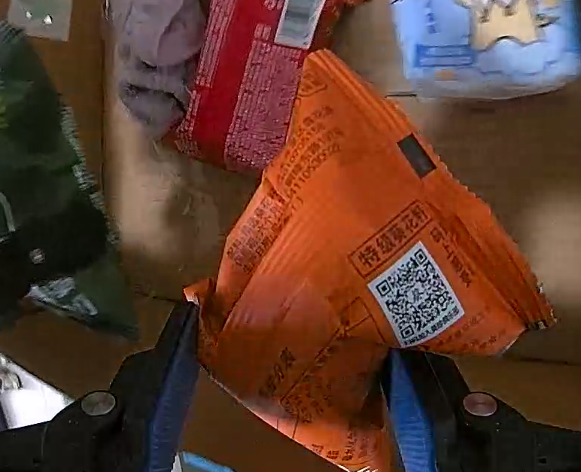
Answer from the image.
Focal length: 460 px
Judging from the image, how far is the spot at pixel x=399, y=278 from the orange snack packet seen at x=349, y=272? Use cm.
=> about 1 centimeter
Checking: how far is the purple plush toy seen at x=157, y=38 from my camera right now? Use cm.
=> about 19 centimeters
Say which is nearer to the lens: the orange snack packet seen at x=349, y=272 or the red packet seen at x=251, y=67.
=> the orange snack packet
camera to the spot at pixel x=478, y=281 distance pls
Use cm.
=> about 8 centimeters
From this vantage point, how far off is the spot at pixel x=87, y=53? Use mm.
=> about 253 millimeters
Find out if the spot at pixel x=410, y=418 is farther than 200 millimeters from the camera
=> no
